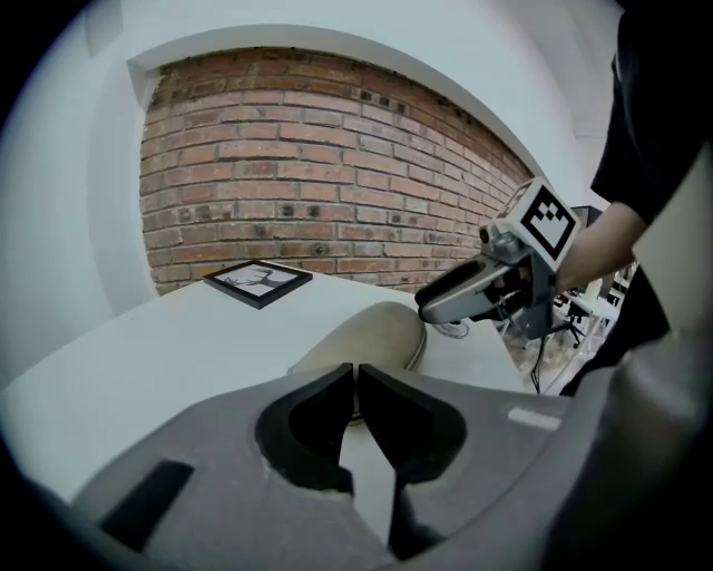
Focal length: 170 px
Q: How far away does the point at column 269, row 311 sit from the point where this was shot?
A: Approximately 24.5 cm.
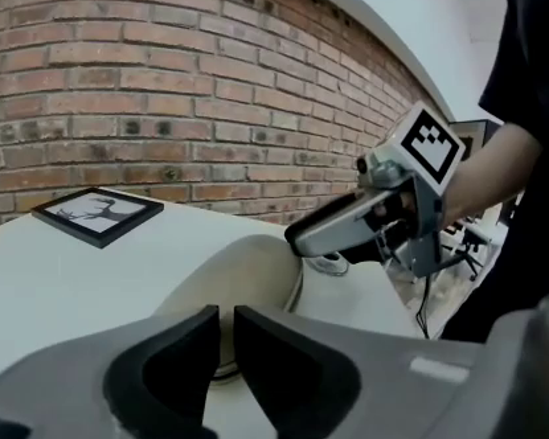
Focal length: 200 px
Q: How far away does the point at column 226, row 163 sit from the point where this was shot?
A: Approximately 55.9 cm.
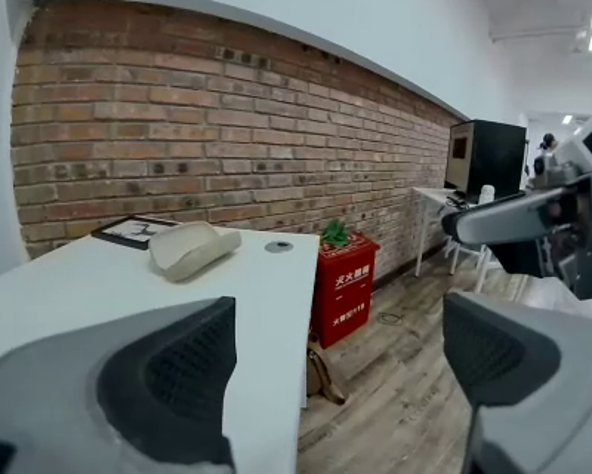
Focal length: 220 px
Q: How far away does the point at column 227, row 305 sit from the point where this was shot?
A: Approximately 9.2 cm.
